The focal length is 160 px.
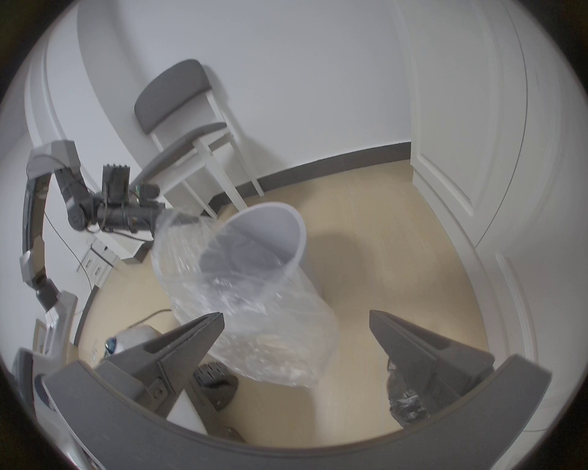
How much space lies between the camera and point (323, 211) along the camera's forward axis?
2.019 feet

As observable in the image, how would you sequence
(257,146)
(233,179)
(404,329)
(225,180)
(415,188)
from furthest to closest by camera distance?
(233,179) → (257,146) → (415,188) → (225,180) → (404,329)

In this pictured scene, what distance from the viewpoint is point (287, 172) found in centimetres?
80.0

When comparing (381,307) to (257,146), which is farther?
(257,146)

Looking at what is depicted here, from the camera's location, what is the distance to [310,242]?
53.3cm

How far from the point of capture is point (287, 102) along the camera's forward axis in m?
0.54

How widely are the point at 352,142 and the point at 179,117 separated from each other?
0.86m

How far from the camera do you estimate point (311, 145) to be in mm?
684

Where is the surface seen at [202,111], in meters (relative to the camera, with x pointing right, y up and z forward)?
(-0.428, 0.584, 0.560)

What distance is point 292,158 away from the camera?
74.3 cm

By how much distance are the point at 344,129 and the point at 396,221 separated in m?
0.47

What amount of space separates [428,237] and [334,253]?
0.29m

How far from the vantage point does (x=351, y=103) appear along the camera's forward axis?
1.693 feet

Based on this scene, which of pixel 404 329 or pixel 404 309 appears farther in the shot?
pixel 404 309

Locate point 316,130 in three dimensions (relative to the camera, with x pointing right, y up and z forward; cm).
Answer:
(10.4, 47.3, 62.6)

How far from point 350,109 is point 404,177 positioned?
37.2 cm

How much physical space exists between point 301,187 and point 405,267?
2.005ft

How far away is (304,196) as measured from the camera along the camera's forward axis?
2.390 feet

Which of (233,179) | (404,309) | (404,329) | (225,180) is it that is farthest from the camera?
(233,179)

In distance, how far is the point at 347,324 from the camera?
328 mm

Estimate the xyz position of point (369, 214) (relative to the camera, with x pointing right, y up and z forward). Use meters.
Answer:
(0.268, 0.077, 0.522)

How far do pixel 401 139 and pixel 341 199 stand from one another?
17.42 inches

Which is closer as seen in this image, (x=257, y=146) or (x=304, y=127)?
(x=304, y=127)
